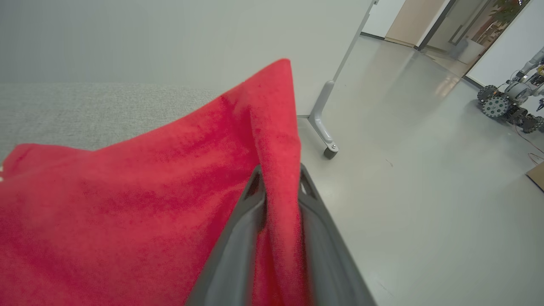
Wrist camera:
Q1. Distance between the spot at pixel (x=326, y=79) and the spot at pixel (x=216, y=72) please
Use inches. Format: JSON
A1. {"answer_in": 15.7}

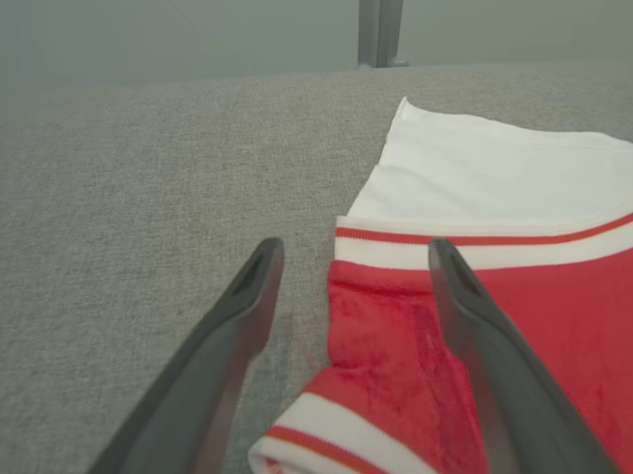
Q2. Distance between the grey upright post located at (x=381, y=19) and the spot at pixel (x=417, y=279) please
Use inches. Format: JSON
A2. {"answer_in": 21.6}

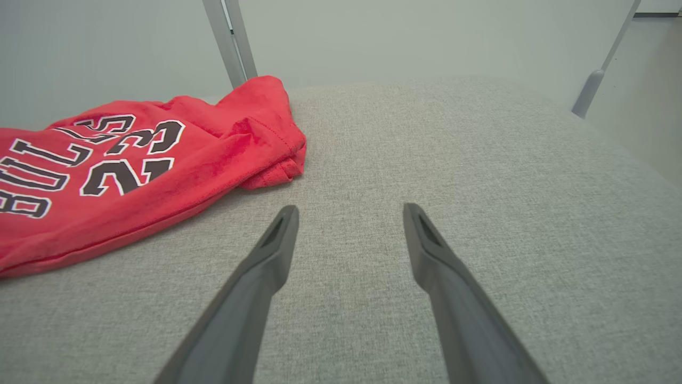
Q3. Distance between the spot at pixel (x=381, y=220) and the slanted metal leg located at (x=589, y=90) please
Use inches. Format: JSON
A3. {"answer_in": 36.4}

